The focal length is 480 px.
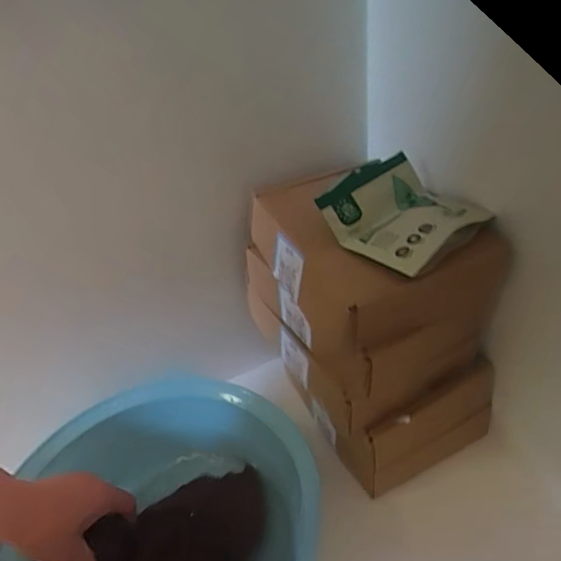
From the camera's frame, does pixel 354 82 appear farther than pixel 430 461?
No

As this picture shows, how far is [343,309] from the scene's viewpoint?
0.37 meters

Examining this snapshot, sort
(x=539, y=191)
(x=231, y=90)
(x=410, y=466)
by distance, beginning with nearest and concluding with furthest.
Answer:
(x=231, y=90)
(x=410, y=466)
(x=539, y=191)

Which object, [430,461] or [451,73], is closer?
[451,73]

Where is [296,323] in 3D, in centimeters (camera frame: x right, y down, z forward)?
(1.6, 4.2, 46.5)

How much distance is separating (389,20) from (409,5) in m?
0.03

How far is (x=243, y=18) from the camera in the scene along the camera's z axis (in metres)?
0.24

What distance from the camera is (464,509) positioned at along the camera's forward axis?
499 millimetres

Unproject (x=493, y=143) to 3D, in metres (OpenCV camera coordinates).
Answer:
(0.258, -0.165, 0.578)

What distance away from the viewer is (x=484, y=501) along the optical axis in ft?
1.63

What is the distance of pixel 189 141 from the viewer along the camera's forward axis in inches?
19.78

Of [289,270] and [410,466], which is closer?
[289,270]

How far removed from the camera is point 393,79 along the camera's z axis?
454mm

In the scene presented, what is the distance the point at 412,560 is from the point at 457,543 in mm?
49

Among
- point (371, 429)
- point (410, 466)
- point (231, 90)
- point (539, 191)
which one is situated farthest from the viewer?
point (539, 191)

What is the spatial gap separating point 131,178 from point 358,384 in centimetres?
38.8

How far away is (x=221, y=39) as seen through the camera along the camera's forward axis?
296mm

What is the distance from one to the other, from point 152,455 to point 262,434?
0.14 meters

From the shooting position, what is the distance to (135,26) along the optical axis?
35.4 cm

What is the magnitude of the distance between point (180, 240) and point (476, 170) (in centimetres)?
41.7

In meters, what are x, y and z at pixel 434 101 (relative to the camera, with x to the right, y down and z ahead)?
(0.160, -0.186, 0.498)

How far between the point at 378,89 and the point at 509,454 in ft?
1.31

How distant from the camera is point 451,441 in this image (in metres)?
0.51
